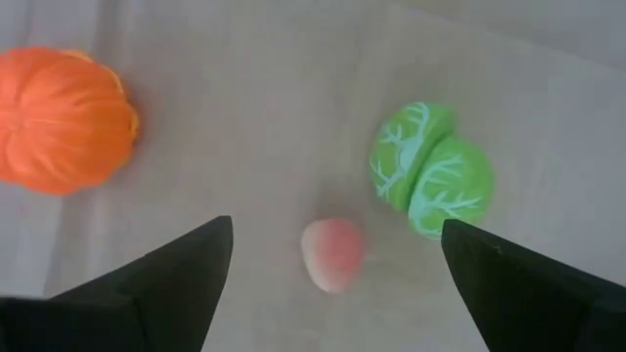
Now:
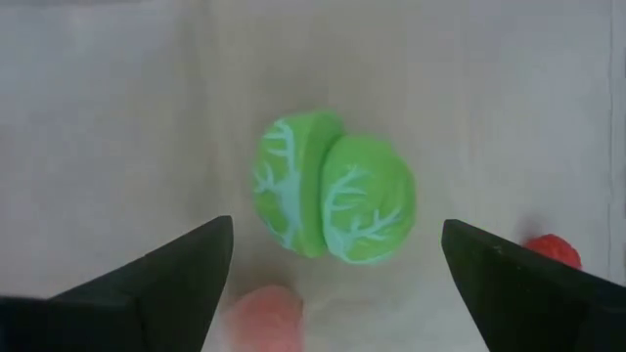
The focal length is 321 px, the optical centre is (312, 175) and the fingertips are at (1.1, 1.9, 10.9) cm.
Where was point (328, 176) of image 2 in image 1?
[434, 156]
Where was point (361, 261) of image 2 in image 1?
[428, 231]
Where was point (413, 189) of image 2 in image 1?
[492, 189]
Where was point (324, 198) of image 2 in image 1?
[425, 169]
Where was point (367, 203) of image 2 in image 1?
[457, 184]
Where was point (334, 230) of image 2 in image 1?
[420, 196]
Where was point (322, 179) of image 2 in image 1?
[431, 154]
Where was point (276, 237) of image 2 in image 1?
[379, 178]
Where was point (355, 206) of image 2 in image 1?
[447, 183]
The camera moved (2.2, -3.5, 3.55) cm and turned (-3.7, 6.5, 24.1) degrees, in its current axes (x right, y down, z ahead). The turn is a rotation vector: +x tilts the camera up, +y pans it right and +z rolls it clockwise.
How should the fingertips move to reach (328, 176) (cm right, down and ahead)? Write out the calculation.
In image 1: (434, 156)
Lens distortion: small
Without the rotation = (434, 156) rotated by (3.7, -6.5, -24.1) degrees = (374, 97)
Shift in y = 97 − 176 = -79 px
Pixels from centre = 97 − 175 = -78 px
Depth = (focal length × move down − pixels from centre × move ahead) ÷ shift = (321 × (-3.5) − (-78) × 3.55) ÷ (-79) = (-1123.5 − (-276.9)) ÷ (-79) = -846.6 ÷ (-79) = 10.7 cm
Right of the camera = (x − centre x) × depth ÷ focal length = (328 − 312) × 10.7 ÷ 321 = 0.5 cm
Down from the camera = (y − centre y) × depth ÷ focal length = (176 − 175) × 10.7 ÷ 321 = 0.0 cm
From the fingertips = (right, down, depth) − fingertips = (0.5, 0.0, 10.7) − (1.1, 1.9, 10.9) = (-0.6, -1.9, -0.2) cm
Is that point where the fingertips would close? maybe
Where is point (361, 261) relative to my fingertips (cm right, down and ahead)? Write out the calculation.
In image 1: (428, 231)
Lens distortion: small
Without the rotation = (428, 231) rotated by (3.7, -6.5, -24.1) degrees = (397, 166)
Shift in y = 166 − 261 = -95 px
Pixels from centre = 166 − 175 = -9 px
Depth = (focal length × move down − pixels from centre × move ahead) ÷ shift = (321 × (-3.5) − (-9) × 3.55) ÷ (-95) = (-1123.5 − (-31.95)) ÷ (-95) = -1091.55 ÷ (-95) = 11.5 cm
Right of the camera = (x − centre x) × depth ÷ focal length = (361 − 312) × 11.5 ÷ 321 = 1.8 cm
Down from the camera = (y − centre y) × depth ÷ focal length = (261 − 175) × 11.5 ÷ 321 = 3.1 cm
From the fingertips = (right, down, depth) − fingertips = (1.8, 3.1, 11.5) − (1.1, 1.9, 10.9) = (0.7, 1.2, 0.6) cm
Is that point where the fingertips would close? maybe
